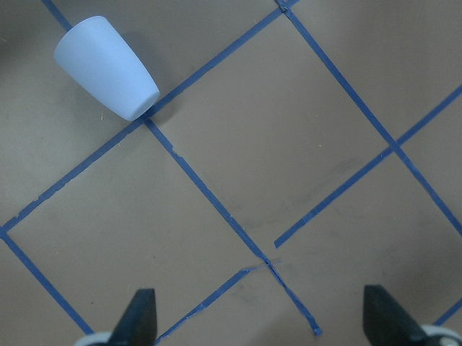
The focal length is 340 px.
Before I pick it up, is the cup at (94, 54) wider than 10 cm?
no

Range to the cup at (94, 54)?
370 mm

